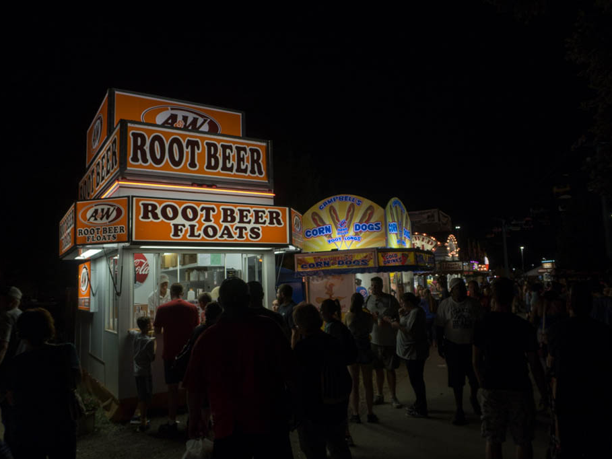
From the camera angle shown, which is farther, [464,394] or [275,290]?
[275,290]

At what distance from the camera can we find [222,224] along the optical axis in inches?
312

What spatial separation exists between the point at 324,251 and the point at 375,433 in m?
8.73

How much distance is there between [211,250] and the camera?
8359mm

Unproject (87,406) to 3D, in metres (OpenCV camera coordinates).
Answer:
(-3.38, 2.75, 6.66)

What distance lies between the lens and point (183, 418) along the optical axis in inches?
262

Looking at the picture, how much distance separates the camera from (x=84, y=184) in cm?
1142

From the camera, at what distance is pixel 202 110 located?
1073 centimetres

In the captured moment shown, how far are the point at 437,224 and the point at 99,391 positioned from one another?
23.5m

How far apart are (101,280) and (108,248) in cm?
155

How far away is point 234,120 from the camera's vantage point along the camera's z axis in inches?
439

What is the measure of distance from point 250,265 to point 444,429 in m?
5.49

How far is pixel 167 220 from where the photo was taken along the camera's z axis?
7.39m

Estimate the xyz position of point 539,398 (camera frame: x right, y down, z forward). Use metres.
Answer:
(3.80, 2.74, 6.95)

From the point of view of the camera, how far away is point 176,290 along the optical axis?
22.5ft

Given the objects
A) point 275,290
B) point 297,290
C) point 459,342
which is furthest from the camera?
point 297,290

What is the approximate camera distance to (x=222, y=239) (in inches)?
311

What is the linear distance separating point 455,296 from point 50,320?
5.03 m

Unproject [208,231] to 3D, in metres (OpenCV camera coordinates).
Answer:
(-1.77, 0.03, 7.78)

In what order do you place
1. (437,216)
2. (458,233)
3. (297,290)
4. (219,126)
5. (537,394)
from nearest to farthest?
(537,394), (219,126), (297,290), (437,216), (458,233)

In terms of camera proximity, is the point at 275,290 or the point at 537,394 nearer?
the point at 537,394

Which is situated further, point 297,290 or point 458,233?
point 458,233

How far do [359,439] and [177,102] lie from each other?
28.0 ft
